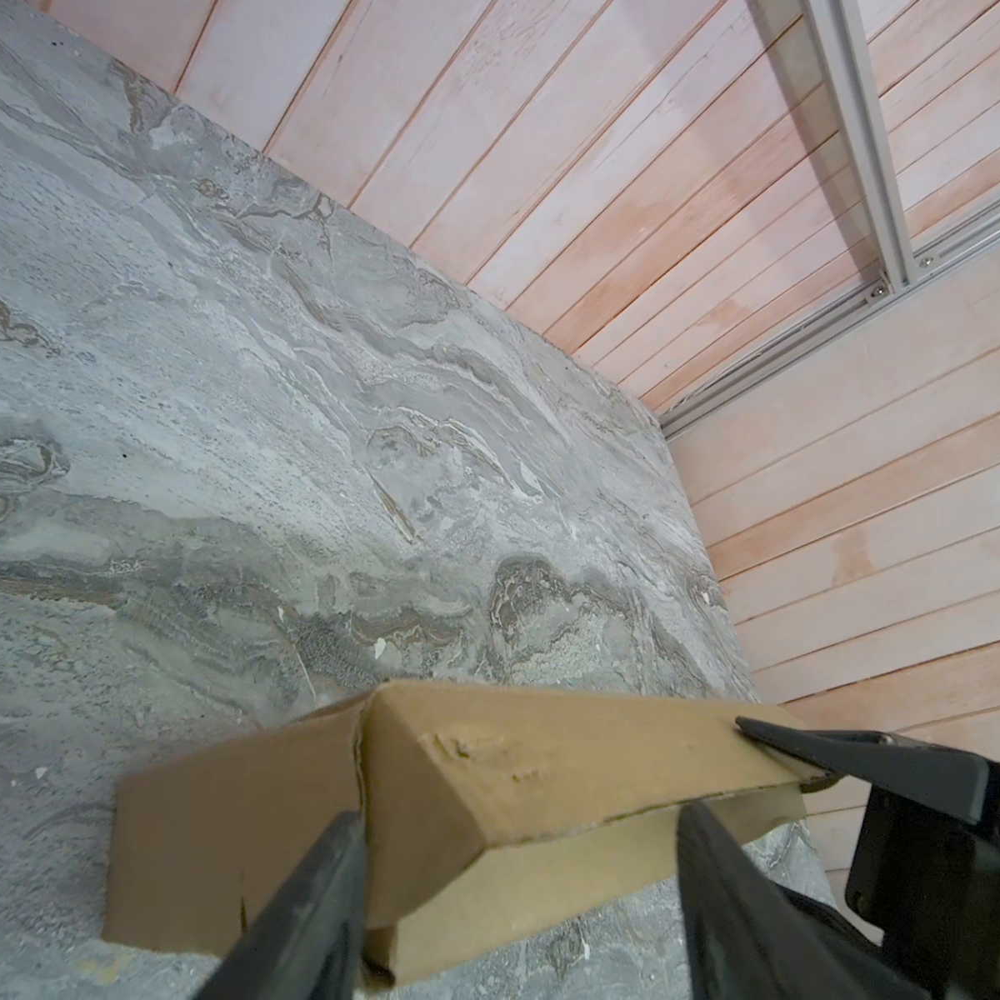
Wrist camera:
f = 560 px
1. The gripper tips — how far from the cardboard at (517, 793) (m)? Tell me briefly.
roughly 0.024 metres
